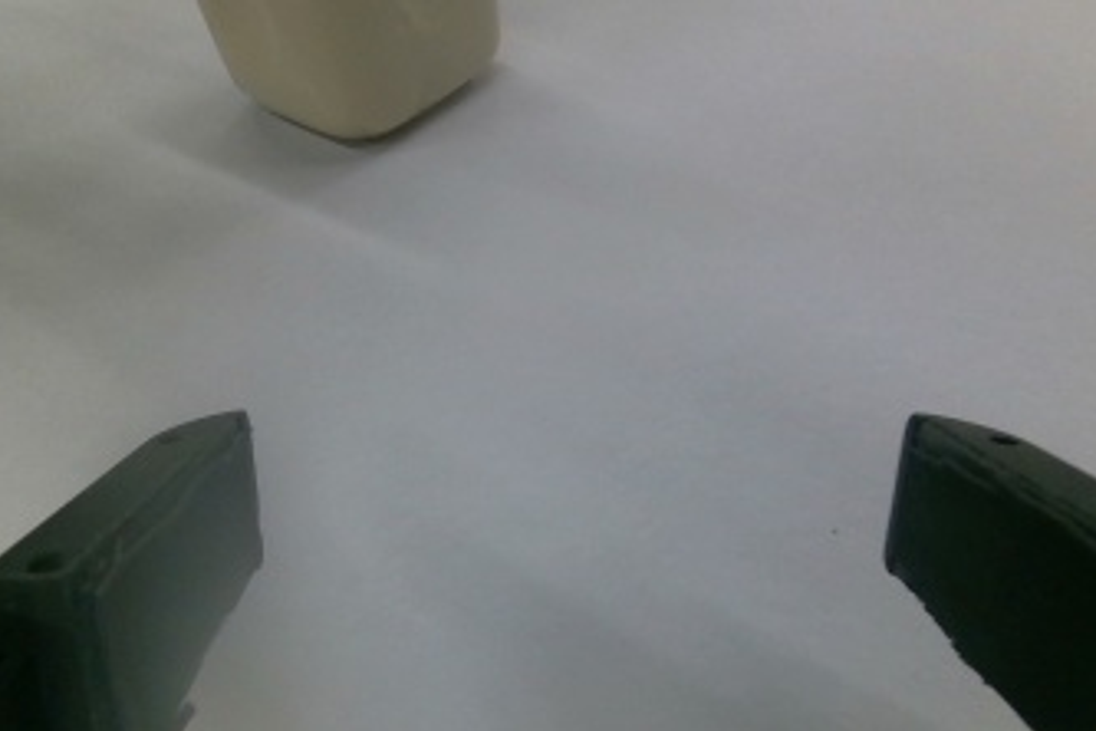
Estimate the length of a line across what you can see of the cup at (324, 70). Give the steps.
Physical span ≈ 9.0 cm
Opposite edges: (228, 70), (488, 70)
Span in the image = 488 − 228 = 260 px
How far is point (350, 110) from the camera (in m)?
0.225
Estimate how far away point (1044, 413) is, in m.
0.149
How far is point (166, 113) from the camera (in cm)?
27.0
